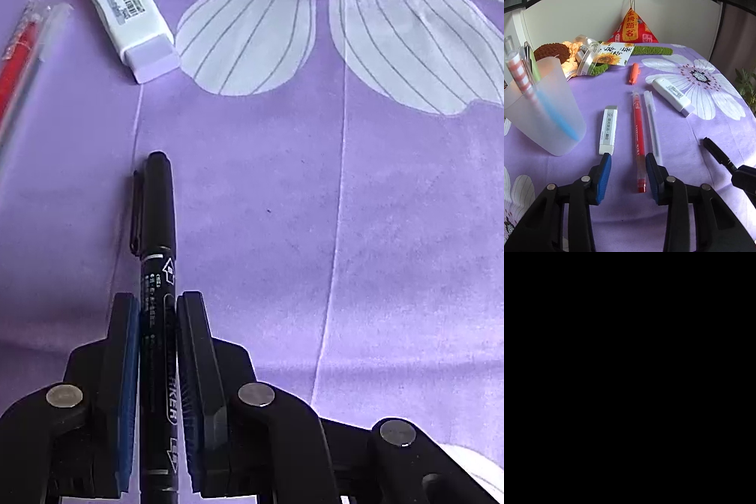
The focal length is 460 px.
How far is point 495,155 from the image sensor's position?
155 millimetres

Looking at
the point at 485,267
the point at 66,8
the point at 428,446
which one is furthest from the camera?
the point at 66,8

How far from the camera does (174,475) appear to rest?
0.328 feet

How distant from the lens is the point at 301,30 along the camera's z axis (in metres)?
0.181

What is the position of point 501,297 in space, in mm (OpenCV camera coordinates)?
(85, 18, 139)

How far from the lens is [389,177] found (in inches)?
6.17

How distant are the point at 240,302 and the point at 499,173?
0.105m

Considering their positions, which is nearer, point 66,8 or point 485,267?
point 485,267

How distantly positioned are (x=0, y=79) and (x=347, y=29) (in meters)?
0.162

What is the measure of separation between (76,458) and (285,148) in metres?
0.126

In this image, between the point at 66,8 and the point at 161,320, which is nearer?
the point at 161,320

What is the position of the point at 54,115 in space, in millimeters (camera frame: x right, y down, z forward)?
(-84, -58, 180)

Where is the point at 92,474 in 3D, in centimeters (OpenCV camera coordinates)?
(-2.6, 4.1, 7.2)

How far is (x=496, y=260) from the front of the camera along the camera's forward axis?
143 mm

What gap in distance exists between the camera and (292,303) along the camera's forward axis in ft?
0.481

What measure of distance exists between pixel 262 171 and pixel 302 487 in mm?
117

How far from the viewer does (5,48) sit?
0.646 feet

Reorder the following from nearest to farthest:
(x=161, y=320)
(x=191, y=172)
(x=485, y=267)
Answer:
(x=161, y=320) < (x=485, y=267) < (x=191, y=172)

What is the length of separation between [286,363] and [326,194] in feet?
0.190

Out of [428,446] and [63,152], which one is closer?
[428,446]

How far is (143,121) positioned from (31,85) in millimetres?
65

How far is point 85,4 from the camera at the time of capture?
0.201m

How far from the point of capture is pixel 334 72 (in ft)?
0.568
